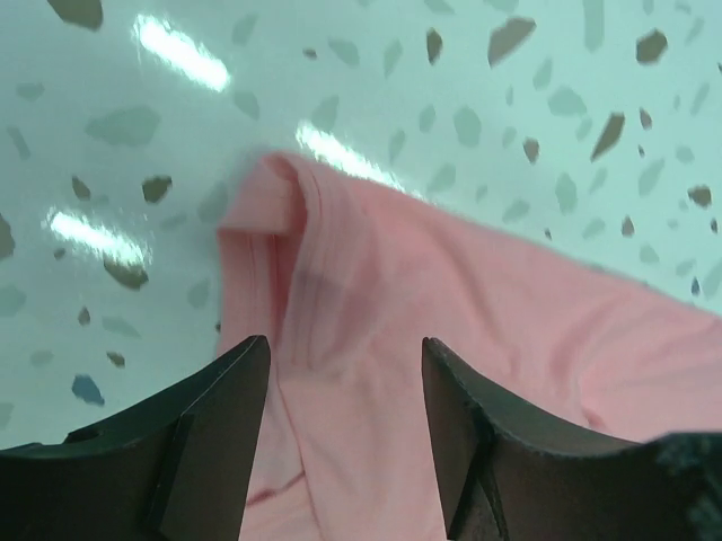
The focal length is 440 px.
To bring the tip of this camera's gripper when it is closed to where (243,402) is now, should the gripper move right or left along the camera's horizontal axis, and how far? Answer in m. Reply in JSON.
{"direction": "left", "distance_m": 0.025}

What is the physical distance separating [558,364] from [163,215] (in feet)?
0.699

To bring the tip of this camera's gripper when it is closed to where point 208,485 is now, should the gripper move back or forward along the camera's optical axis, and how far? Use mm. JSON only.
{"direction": "back", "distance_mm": 59}

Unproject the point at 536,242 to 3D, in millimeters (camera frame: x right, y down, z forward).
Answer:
(86, -16, 223)

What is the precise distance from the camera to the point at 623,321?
0.829ft

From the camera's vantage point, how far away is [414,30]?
0.179m

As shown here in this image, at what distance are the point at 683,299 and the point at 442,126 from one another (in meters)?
0.194

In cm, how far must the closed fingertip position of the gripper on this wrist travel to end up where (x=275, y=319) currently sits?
5.4

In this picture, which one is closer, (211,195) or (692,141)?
(211,195)

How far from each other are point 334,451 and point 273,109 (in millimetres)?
161

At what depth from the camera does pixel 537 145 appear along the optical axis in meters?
0.209

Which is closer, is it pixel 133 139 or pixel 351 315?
pixel 133 139

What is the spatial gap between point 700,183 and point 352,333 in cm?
21.4

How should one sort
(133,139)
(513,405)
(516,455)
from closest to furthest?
1. (516,455)
2. (513,405)
3. (133,139)

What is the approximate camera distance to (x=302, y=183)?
0.175 m

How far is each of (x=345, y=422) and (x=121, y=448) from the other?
16.3cm

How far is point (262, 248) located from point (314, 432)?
9.3 cm

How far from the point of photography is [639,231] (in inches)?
9.51

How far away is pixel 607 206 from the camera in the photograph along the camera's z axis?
0.231 metres

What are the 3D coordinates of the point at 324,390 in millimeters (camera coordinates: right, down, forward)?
(-21, 55, 206)

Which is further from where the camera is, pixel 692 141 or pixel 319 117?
pixel 692 141

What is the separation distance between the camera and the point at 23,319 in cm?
16.6

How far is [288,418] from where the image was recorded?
8.14 inches

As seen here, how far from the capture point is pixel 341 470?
8.80 inches

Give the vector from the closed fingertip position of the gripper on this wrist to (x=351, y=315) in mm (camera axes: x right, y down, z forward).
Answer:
(0, -6, 53)

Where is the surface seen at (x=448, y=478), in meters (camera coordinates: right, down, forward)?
(0.019, 0.049, 0.104)

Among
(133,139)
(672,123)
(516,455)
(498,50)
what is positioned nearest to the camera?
(516,455)
